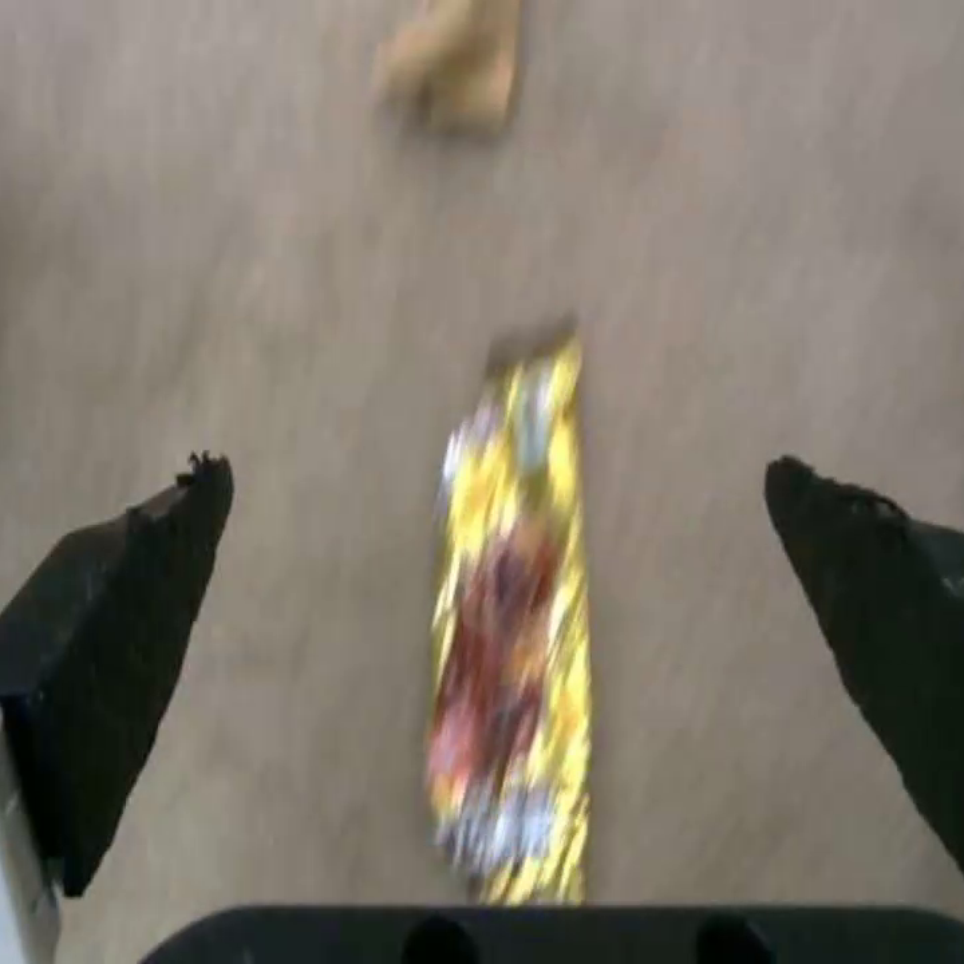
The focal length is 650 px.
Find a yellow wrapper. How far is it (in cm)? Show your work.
Position in the image: (508, 767)
Opposite edges: (434, 617), (587, 617)
Size in the image = 587 - 434 = 153 px
Actual size ≈ 6.9 cm
Depth = focal length * actual size / size in the image = 650 * 6.9 / 153 = 29.3 cm
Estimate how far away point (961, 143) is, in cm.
34.3
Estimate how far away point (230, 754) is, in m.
0.301
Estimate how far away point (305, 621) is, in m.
0.314
